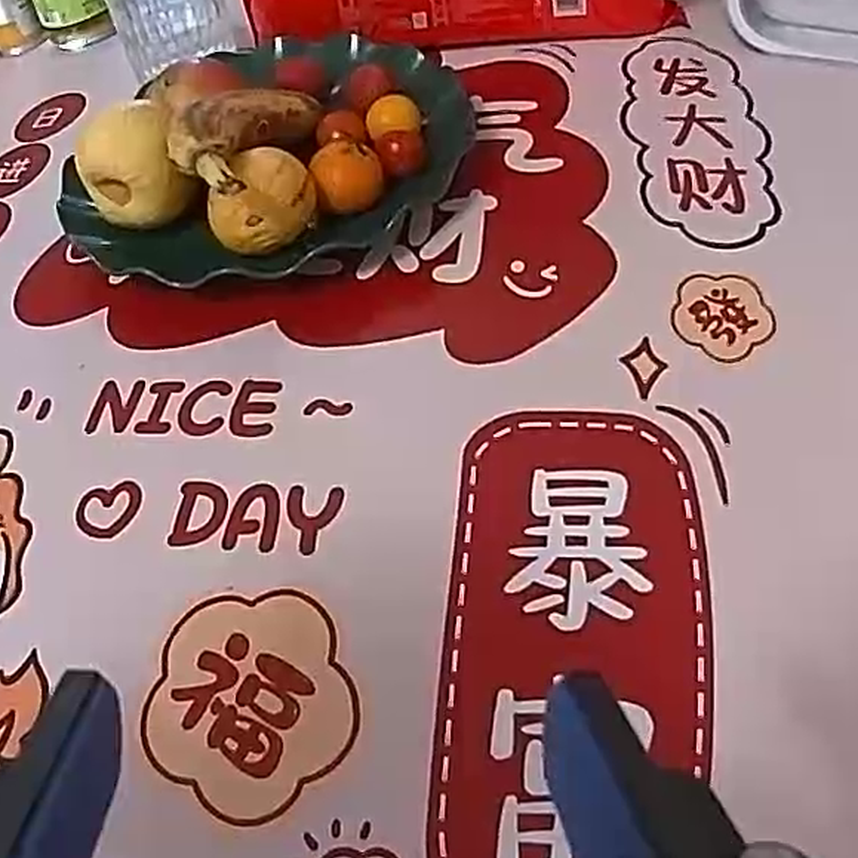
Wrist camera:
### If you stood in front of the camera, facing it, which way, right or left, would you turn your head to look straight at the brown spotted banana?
right

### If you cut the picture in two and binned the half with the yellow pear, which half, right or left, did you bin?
left

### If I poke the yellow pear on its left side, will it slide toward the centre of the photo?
yes

